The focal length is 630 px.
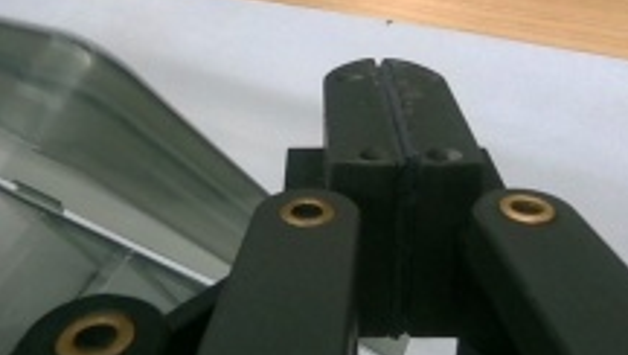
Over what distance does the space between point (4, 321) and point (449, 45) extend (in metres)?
0.22

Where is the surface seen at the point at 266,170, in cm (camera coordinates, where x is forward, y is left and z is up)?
(27.7, 2.1, 0.4)

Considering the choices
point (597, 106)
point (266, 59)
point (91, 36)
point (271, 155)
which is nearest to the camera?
point (597, 106)

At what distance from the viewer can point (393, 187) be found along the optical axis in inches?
3.30

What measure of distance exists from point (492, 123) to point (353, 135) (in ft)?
0.60

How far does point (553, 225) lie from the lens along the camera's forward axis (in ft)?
0.23

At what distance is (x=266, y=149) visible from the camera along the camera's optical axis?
0.28 meters

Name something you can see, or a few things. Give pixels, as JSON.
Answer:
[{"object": "lid", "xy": [13, 106]}]

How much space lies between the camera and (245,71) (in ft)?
1.06

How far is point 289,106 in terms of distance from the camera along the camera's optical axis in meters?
0.30

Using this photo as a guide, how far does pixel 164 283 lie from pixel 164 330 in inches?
6.37

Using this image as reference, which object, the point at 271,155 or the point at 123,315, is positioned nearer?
the point at 123,315

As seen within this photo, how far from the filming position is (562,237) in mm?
69

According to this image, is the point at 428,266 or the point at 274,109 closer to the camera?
the point at 428,266

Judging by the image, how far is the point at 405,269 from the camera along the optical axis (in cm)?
8.6

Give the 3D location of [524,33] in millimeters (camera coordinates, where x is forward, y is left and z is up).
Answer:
(313, -107, 73)

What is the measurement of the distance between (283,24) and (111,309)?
28.8cm

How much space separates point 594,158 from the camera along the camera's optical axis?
0.23 meters
